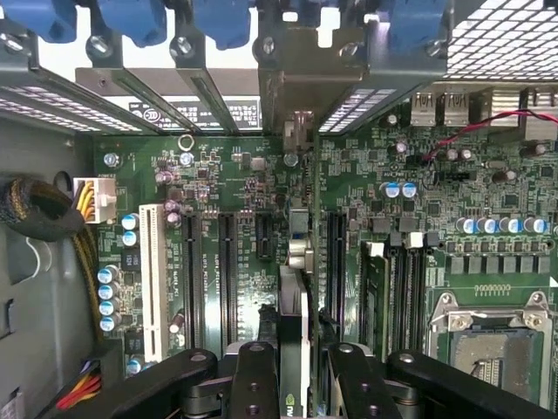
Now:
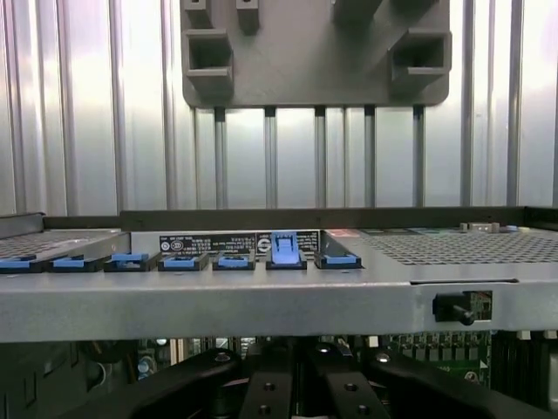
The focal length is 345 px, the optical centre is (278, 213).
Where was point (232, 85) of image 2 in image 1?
out of view
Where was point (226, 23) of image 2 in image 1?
out of view
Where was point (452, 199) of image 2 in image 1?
hidden
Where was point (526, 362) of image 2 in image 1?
out of view
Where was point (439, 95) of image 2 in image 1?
out of view
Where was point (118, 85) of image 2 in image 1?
out of view
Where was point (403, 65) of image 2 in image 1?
out of view
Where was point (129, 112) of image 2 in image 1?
out of view
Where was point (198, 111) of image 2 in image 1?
out of view
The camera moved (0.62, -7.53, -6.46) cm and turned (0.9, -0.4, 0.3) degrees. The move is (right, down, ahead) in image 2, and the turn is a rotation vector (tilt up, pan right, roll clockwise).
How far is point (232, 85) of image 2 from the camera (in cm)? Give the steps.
Match in image 1: out of view, so can't triangulate
Depth: about 25.2 cm
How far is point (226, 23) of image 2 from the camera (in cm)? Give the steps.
Match in image 1: out of view, so can't triangulate
Depth: about 25.8 cm
